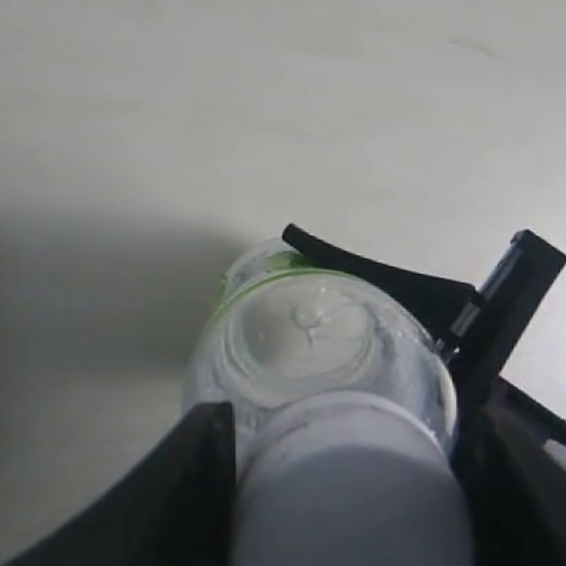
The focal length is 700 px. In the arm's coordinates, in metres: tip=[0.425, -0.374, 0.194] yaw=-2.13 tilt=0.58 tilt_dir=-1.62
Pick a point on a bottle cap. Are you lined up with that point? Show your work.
Bottle cap: at (350, 518)
Going straight down, the gripper lands at: (110, 309)
Gap right in the image ~ -0.015 m (measured in the arm's xy plane; from this camera angle, the point appears right of the landing spot)
Gap up in the image ~ 0.001 m
Image right, in the arm's axes = (cos(yaw), sin(yaw)) = (cos(-2.13), sin(-2.13)) = (-0.531, -0.848)
Image up, in the arm's axes = (-sin(yaw), cos(yaw)) = (0.848, -0.531)
Move = gap right * image right + gap up * image up = -0.015 * (-0.531, -0.848) + 0.001 * (0.848, -0.531) = (0.009, 0.012) m
Goal = tip + move = (0.425, -0.374) + (0.009, 0.012) = (0.434, -0.362) m
Distance to move = sqrt(0.009**2 + 0.012**2) = 0.015 m
Lined up (within 0.02 m)? 0.015 < 0.02, so yes
